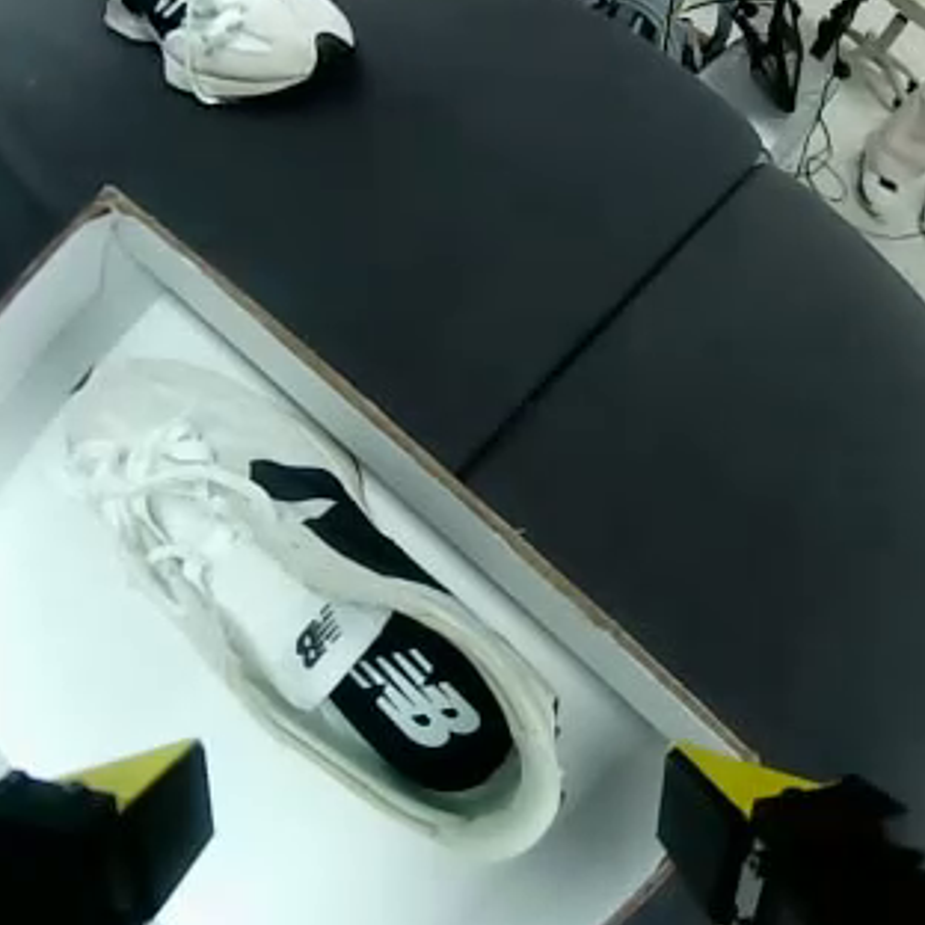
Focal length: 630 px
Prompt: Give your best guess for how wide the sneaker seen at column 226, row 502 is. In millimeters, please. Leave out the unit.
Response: 83

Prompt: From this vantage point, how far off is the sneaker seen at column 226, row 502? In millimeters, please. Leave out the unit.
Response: 232

